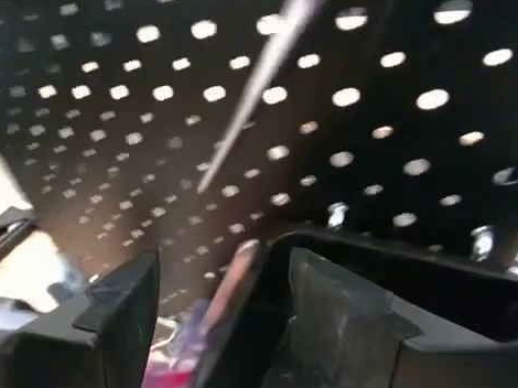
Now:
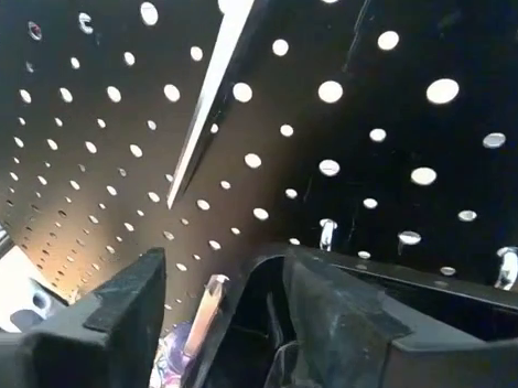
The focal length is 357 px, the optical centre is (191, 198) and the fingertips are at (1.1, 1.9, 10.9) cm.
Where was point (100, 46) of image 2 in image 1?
[156, 53]
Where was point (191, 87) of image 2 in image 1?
[234, 89]
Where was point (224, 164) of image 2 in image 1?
[250, 156]
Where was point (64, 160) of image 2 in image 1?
[107, 149]
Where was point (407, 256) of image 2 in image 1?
[404, 232]
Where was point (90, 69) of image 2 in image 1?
[144, 72]
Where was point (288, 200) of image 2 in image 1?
[303, 187]
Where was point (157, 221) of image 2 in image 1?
[185, 206]
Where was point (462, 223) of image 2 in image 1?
[446, 206]
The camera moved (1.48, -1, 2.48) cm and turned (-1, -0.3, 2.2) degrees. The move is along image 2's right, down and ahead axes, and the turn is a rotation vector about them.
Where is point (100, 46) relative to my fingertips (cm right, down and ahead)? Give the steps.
Match in image 1: (156, 53)
Lens distortion: small
Corrected for the turn = (156, 53) rotated by (1, 0.3, -2.2) degrees = (152, 47)
Parallax in x = 152 - 100 = 52 px
Pixels from centre = 152 - 191 = -39 px
Depth = (focal length * move right - pixels from centre * move ahead) / parallax = (357 * 1.48 - (-39) * 2.48) / 52 = (528.36 - (-96.72)) / 52 = 625.08 / 52 = 12.0 cm
Right of the camera = (x - centre x) * depth / focal length = (100 - 191) * 12.0 / 357 = -3.1 cm
Down from the camera = (y - centre y) * depth / focal length = (46 - 198) * 12.0 / 357 = -5.1 cm
From the fingertips = (right, down, depth) - fingertips = (-3.1, -5.1, 12.0) - (1.1, 1.9, 10.9) = (-4.2, -7.0, 1.1) cm
Between the fingers? no
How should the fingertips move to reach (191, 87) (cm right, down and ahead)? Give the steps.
Match in image 1: (234, 89)
Lens distortion: small
Corrected for the turn = (234, 89) rotated by (1, 0.3, -2.2) degrees = (232, 80)
Parallax in x = 232 - 191 = 41 px
Pixels from centre = 232 - 191 = 41 px
Depth = (focal length * move right - pixels from centre * move ahead) / parallax = (357 * 1.48 - 41 * 2.48) / 41 = (528.36 - 101.68) / 41 = 426.68 / 41 = 10.4 cm
Right of the camera = (x - centre x) * depth / focal length = (191 - 191) * 10.4 / 357 = 0.0 cm
Down from the camera = (y - centre y) * depth / focal length = (87 - 198) * 10.4 / 357 = -3.2 cm
From the fingertips = (right, down, depth) - fingertips = (0.0, -3.2, 10.4) - (1.1, 1.9, 10.9) = (-1.1, -5.1, -0.5) cm
Between the fingers? no
